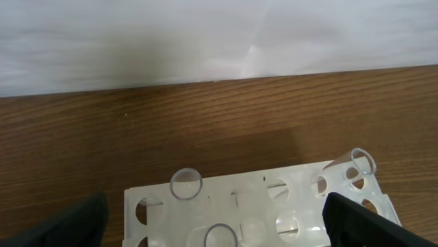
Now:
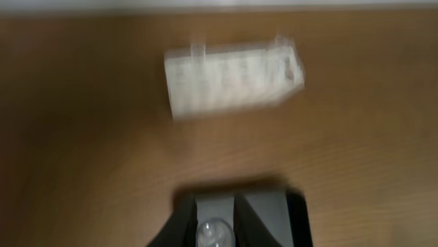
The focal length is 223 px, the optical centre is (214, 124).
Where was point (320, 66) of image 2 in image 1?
[391, 162]
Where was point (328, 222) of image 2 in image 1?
out of view
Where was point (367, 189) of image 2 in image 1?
out of view
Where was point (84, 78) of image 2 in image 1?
[27, 213]
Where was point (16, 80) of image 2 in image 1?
out of view
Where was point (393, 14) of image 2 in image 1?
out of view
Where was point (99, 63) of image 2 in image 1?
[56, 185]
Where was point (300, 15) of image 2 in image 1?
[343, 91]
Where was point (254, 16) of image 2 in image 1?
[284, 96]
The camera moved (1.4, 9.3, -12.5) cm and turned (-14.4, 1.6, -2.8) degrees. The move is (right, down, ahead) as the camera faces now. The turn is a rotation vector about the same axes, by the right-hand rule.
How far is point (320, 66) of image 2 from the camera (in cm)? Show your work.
Match in image 1: (391, 162)
Lens distortion: small
Without the rotation = (391, 162) rotated by (14.4, -1.6, 2.8) degrees = (378, 114)
Disparity in x = 378 - 320 = 58 px
Pixels from centre = 378 - 214 = 164 px
Depth = (focal length × move right - pixels from centre × move ahead) / disparity = (223 × 1.4 - 164 × (-12.5)) / 58 = (312.2 - (-2050)) / 58 = 2362.2 / 58 = 40.7 cm
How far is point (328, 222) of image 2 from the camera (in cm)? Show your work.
Match in image 1: out of view, so can't triangulate
Estimated depth ≈ 35.4 cm
